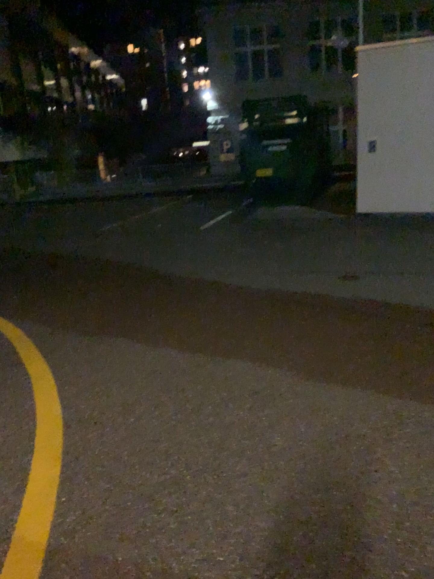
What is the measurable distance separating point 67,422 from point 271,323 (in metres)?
2.18

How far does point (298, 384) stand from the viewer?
328cm

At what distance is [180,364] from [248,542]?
1.89m

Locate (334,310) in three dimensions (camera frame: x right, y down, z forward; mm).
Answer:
(1182, 266, 4809)

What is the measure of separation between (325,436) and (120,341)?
225 cm

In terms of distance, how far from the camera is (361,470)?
2324mm

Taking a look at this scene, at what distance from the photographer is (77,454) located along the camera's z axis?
2.62 meters

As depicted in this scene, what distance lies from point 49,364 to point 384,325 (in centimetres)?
288

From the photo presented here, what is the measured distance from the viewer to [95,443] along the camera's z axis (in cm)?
272

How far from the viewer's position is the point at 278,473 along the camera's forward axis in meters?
2.35

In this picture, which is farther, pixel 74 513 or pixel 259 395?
pixel 259 395

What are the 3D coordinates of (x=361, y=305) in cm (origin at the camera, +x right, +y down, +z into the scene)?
(147, 22, 486)

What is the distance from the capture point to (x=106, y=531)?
6.70 ft

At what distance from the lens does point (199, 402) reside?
3117mm

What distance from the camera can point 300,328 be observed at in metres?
4.37

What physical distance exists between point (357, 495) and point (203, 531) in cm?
70

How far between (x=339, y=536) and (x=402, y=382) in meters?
1.52

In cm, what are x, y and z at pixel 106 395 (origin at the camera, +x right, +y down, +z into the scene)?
(-75, 77, 330)

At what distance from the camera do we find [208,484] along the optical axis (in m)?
2.30
